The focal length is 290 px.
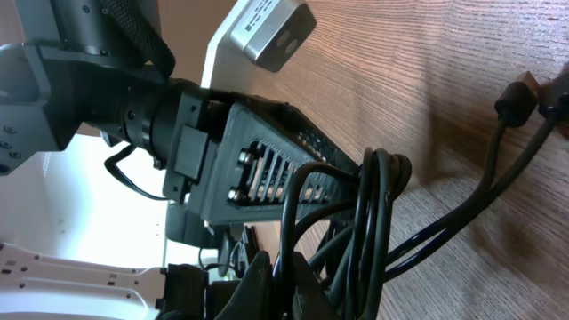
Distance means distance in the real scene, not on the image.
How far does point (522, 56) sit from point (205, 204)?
174 mm

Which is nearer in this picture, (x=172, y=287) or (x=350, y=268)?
(x=350, y=268)

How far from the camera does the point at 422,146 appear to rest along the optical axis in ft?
0.635

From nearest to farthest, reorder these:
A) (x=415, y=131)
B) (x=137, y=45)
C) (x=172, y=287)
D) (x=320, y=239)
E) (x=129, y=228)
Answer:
(x=137, y=45) < (x=415, y=131) < (x=320, y=239) < (x=172, y=287) < (x=129, y=228)

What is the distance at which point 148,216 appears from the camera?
9.864ft

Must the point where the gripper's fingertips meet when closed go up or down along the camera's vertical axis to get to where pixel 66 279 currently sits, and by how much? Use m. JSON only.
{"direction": "down", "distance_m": 0.105}

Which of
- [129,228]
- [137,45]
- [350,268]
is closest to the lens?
[350,268]

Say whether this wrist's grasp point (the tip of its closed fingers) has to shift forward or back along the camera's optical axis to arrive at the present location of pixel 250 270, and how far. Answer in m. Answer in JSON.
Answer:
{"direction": "back", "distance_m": 0.018}

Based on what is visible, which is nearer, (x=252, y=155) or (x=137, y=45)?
(x=252, y=155)

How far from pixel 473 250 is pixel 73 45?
0.252 meters

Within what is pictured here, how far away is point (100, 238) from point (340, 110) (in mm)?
3384

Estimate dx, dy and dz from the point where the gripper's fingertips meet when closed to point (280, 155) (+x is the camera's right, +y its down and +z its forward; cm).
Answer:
(0.0, -3.7, 4.8)

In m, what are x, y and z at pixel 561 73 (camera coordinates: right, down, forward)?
(0.122, -0.037, 0.125)

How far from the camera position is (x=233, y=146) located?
0.461 feet

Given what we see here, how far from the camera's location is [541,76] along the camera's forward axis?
13.2 centimetres

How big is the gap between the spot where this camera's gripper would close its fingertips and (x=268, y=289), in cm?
2.5

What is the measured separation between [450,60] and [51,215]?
139.26 inches

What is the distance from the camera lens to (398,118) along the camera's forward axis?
0.219 metres

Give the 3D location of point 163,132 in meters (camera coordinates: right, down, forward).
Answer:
(-0.071, -0.016, 0.173)

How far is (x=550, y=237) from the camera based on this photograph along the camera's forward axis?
0.402ft

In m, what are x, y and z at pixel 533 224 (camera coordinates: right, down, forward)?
(0.114, 0.029, 0.129)

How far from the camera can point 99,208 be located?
9.392 feet

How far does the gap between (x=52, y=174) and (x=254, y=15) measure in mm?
3314

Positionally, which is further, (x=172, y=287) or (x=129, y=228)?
(x=129, y=228)

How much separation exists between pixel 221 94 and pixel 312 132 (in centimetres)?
7.1

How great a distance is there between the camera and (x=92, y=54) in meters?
0.166

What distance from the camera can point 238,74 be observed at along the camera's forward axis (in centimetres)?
17.6
